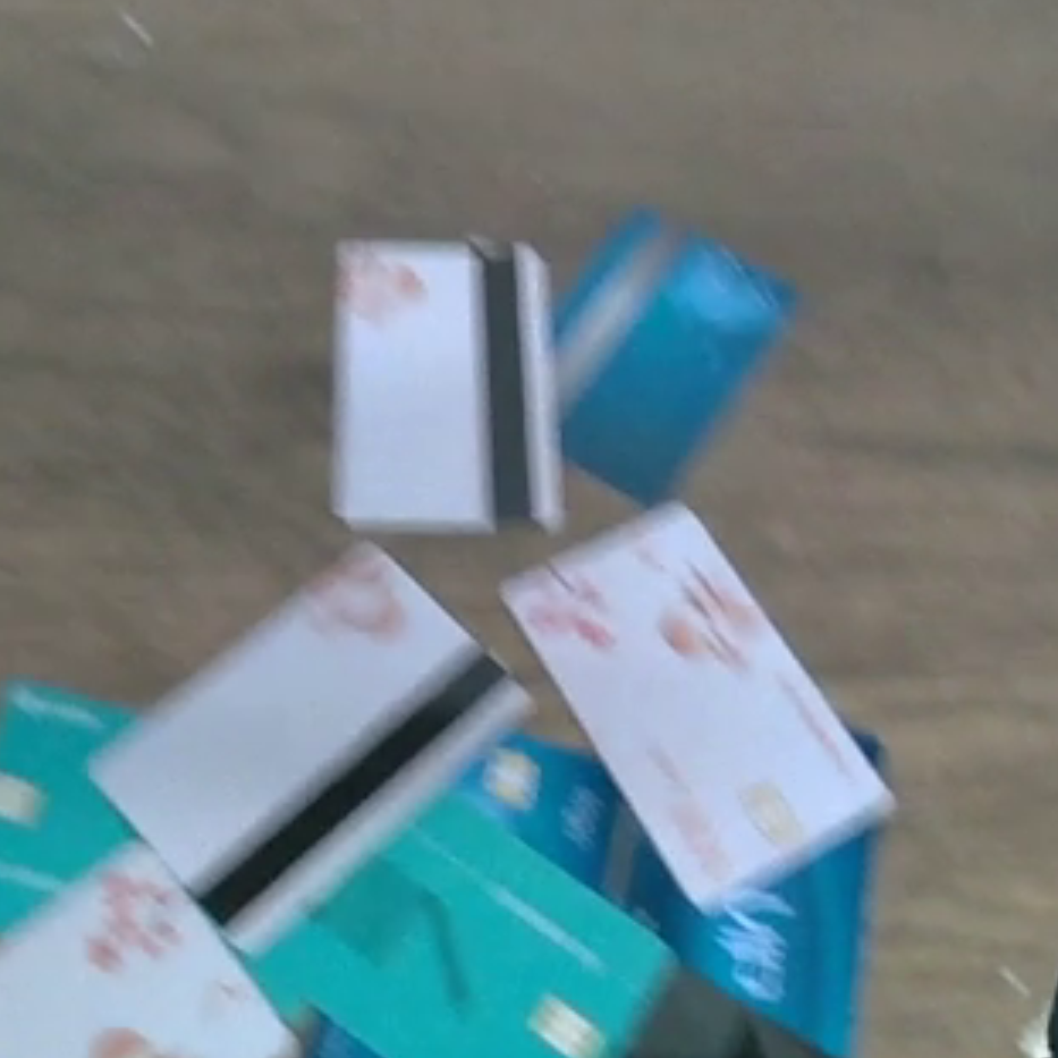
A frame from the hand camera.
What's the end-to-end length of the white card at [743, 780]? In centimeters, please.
Around 8.8 centimeters, longest side.
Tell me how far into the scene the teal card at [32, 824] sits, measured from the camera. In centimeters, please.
28.9 centimeters from the camera.
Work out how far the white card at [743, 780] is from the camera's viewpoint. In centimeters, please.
I'd estimate 30.3 centimeters.
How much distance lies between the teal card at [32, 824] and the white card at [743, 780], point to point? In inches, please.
Looks like 6.2 inches.
